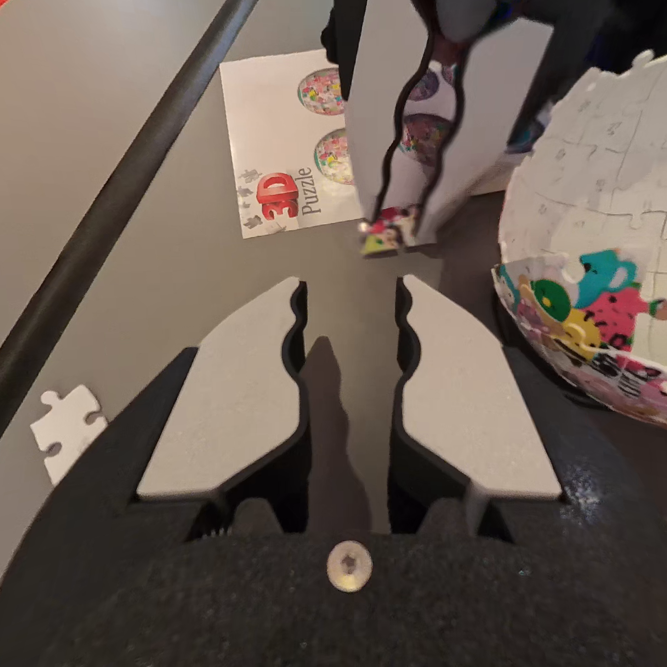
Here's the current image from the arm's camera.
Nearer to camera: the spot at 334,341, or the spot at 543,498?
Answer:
The spot at 543,498.
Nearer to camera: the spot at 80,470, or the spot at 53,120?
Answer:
The spot at 80,470.
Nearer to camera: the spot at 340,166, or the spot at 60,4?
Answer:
The spot at 340,166.
